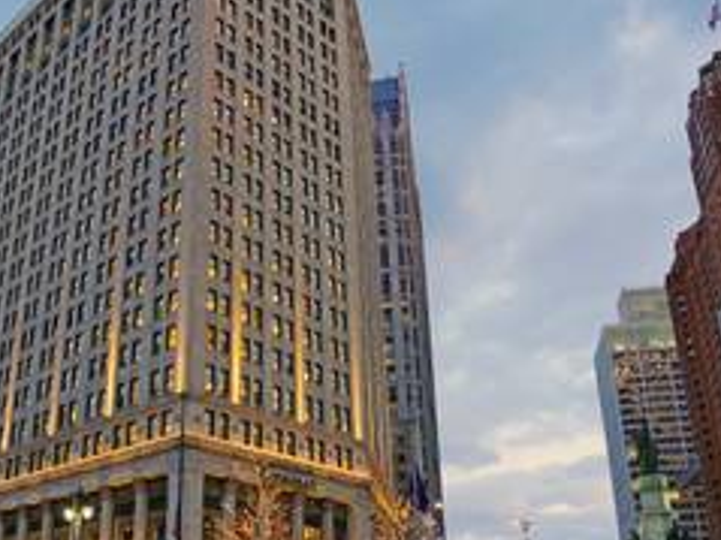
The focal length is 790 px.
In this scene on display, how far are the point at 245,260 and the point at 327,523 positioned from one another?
22.1m

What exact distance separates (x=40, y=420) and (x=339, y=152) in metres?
38.9

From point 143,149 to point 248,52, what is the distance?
13.8 m

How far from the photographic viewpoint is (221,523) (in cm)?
5273

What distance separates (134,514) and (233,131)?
33064 mm

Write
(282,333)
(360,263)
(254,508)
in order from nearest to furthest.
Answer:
(254,508)
(282,333)
(360,263)

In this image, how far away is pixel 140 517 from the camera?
55.3 metres

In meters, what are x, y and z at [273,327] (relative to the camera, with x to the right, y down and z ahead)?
(-7.66, 4.76, 64.62)

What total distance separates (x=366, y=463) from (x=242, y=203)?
24591 mm

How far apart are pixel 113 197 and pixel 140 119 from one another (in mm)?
7695

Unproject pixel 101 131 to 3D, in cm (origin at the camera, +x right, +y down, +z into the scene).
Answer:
(-2571, -1347, 7552)

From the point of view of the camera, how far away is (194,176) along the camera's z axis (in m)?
63.4

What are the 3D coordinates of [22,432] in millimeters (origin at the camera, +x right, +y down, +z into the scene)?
(-31101, 14783, 67664)

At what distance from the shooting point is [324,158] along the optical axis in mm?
78832

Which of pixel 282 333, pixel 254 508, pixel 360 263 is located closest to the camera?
pixel 254 508

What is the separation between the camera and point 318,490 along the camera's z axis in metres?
61.5

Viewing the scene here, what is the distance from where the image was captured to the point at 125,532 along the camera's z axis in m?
58.6

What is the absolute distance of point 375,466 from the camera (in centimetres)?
7372

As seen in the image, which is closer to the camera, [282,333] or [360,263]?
[282,333]

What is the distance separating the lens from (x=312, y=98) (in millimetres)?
80729

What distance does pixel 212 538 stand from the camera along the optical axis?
54.8 meters

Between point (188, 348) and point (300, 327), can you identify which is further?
point (300, 327)
